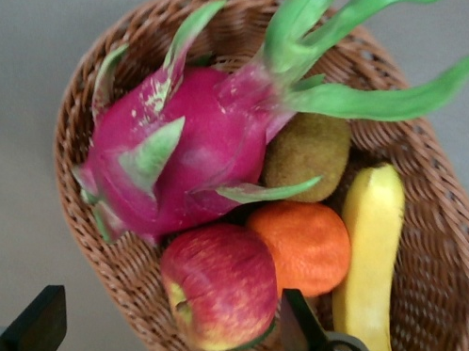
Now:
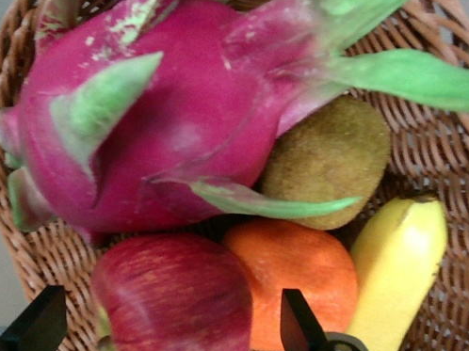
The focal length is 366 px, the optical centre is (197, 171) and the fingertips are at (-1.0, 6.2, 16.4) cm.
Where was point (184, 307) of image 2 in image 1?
[228, 268]
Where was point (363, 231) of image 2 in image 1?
[346, 198]
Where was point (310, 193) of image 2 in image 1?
[298, 178]
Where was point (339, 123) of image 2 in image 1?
[308, 125]
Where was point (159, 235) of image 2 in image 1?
[200, 228]
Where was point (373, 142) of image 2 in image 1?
[335, 134]
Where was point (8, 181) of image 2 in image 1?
[94, 212]
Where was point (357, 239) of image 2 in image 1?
[344, 204]
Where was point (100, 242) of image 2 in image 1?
[161, 242]
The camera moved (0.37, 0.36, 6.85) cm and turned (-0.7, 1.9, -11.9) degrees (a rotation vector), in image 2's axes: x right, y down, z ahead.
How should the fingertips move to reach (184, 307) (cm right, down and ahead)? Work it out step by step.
Match in image 1: (228, 268)
Lens distortion: small
With the camera's turn undone = (228, 268) rotated by (0.7, -1.9, 11.9) degrees = (196, 266)
Parallax in y = 266 - 307 = -41 px
Pixels from centre = 266 - 171 = 95 px
Depth = (focal length · move down - pixels from centre · move ahead) / parallax = (366 · 0.36 - 95 · 6.85) / (-41) = (131.76 - 650.75) / (-41) = -518.99 / (-41) = 12.7 cm
Right of the camera = (x - centre x) · depth / focal length = (184 - 197) · 12.7 / 366 = -0.5 cm
Down from the camera = (y - centre y) · depth / focal length = (307 - 171) · 12.7 / 366 = 4.7 cm
Offset = (right, down, depth) - fingertips = (-0.5, 4.7, 12.7) - (-1.0, 6.2, 16.4) = (0.5, -1.5, -3.7) cm
Would closing now pinch that exact spot? maybe
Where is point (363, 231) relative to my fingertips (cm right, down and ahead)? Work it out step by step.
Match in image 1: (346, 198)
Lens distortion: small
With the camera's turn undone = (346, 198) rotated by (0.7, -1.9, 11.9) degrees = (324, 222)
Parallax in x = 324 - 363 = -39 px
Pixels from centre = 324 - 197 = 127 px
Depth = (focal length · move right - pixels from centre · move ahead) / parallax = (366 · 0.37 - 127 · 6.85) / (-39) = (135.42 - 869.95) / (-39) = -734.53 / (-39) = 18.8 cm
Right of the camera = (x - centre x) · depth / focal length = (363 - 197) · 18.8 / 366 = 8.5 cm
Down from the camera = (y - centre y) · depth / focal length = (231 - 171) · 18.8 / 366 = 3.1 cm
Offset = (right, down, depth) - fingertips = (8.5, 3.1, 18.8) - (-1.0, 6.2, 16.4) = (9.5, -3.1, 2.4) cm
Would closing now pinch that exact spot? no
